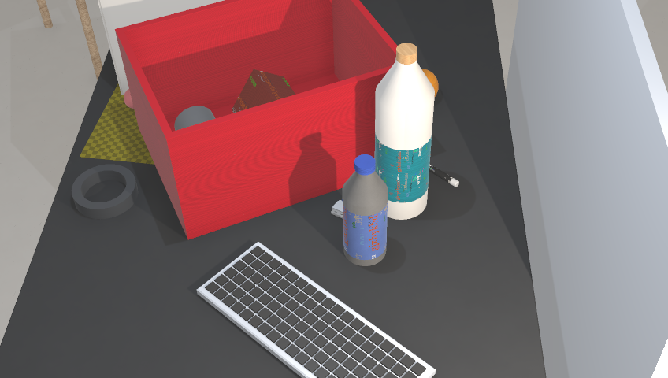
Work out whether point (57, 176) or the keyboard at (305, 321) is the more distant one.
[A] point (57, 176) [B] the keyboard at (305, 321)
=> [A] point (57, 176)
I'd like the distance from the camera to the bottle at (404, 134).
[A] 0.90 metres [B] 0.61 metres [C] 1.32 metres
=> [C] 1.32 metres
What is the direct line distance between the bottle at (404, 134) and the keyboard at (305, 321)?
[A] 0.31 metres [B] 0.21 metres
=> [A] 0.31 metres
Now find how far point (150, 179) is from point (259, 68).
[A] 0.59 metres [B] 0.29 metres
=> [B] 0.29 metres
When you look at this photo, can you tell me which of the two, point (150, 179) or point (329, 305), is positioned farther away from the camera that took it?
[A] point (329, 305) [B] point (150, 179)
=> [B] point (150, 179)
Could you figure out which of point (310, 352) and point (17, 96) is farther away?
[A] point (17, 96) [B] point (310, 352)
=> [A] point (17, 96)
